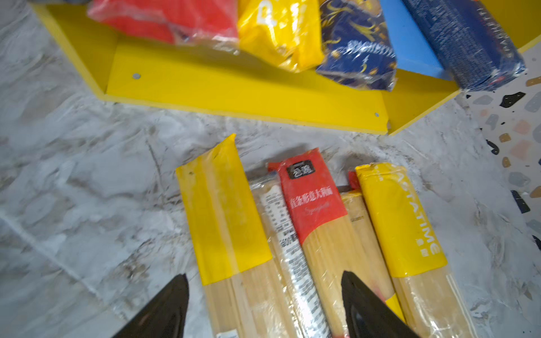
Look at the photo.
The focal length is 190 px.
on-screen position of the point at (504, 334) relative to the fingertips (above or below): below
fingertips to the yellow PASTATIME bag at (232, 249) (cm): 12.2
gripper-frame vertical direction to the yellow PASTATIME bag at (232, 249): down
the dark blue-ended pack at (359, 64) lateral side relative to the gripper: right
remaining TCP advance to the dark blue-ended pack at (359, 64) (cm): 12.6
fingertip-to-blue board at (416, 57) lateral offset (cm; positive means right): 18.9
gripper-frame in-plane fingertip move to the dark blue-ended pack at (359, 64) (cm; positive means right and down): 8.3, -9.7
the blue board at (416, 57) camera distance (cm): 23.7
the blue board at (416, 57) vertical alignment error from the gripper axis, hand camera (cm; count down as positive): -10.8
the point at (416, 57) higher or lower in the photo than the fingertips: higher
